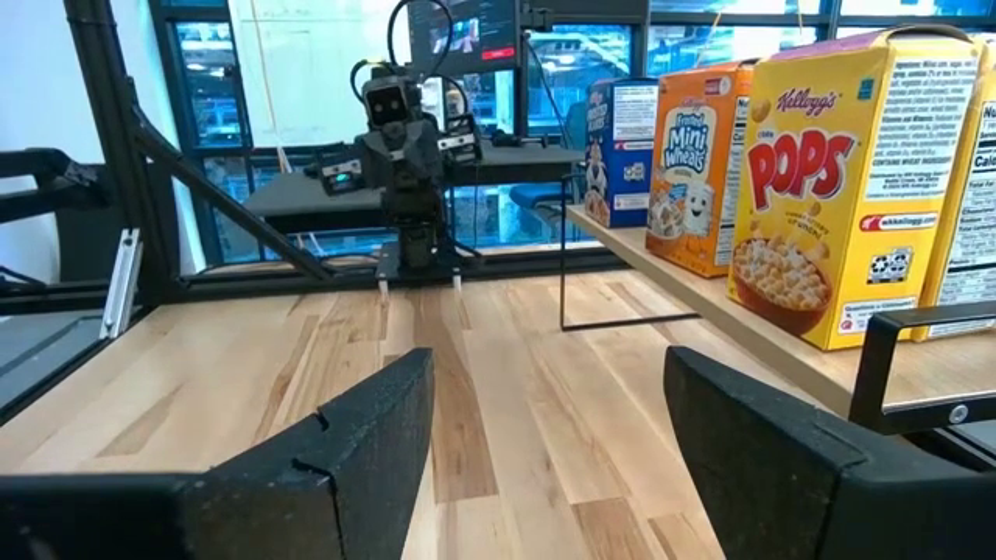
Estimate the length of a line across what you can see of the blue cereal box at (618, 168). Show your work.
Actual size ~ 12.0 cm
Edge pixels: (615, 226), (623, 79)
Size in the image = sqrt((623 - 615)**2 + (226 - 79)**2) = 147 px
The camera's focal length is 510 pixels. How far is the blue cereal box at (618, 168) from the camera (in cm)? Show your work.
Distance = focal length * actual size / size in the image = 510 * 12.0 / 147 = 41.6 cm
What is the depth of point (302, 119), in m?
3.071
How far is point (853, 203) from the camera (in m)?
0.192
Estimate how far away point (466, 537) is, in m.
0.311
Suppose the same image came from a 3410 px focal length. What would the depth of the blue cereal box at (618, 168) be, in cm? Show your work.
Distance = focal length * actual size / size in the image = 3410 * 12.0 / 147 = 278.4 cm
